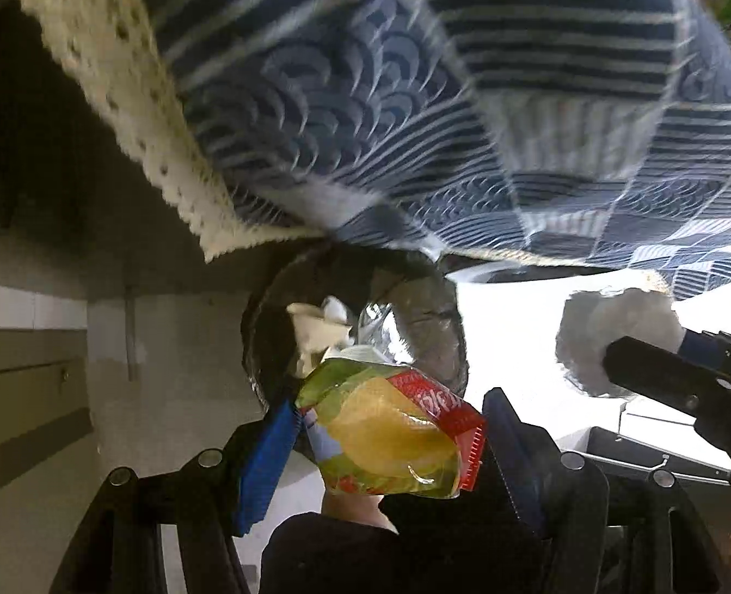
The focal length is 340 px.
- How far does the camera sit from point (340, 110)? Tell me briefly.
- About 8.9cm.
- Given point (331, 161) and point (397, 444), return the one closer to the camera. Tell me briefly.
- Pretty sure it's point (397, 444).
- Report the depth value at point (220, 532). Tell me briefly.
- Estimated at 5.0cm.
